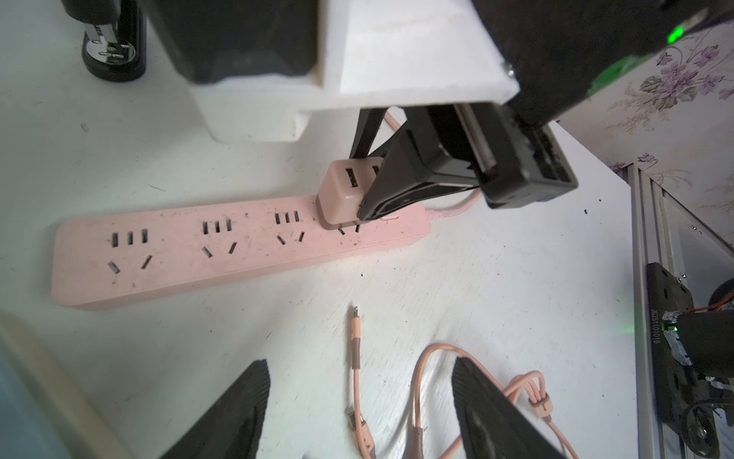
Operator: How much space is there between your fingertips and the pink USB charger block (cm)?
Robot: Estimated at 8 cm.
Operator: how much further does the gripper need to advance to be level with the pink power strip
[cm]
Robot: About 6 cm.
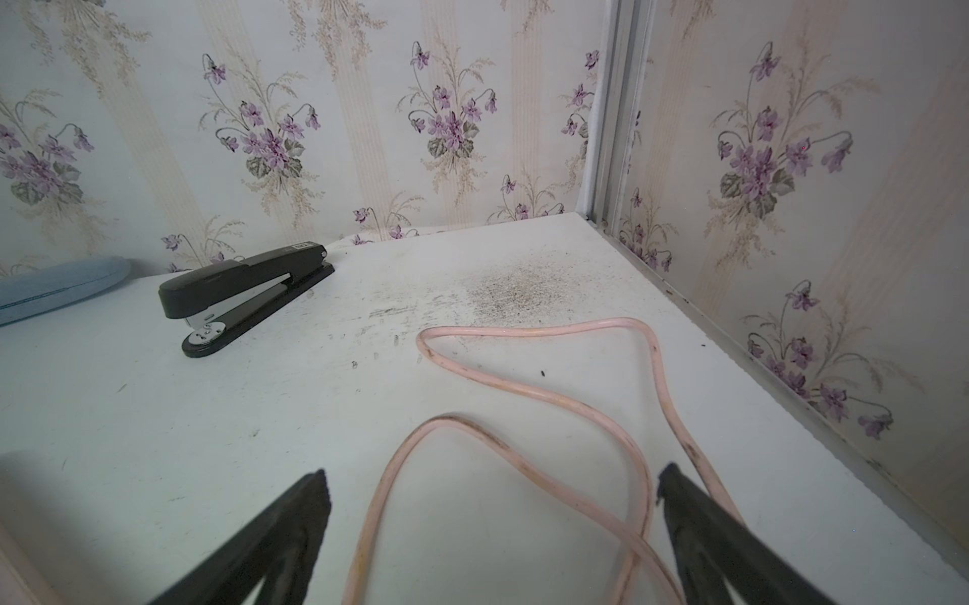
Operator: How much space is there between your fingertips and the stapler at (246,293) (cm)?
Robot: Estimated at 33 cm.
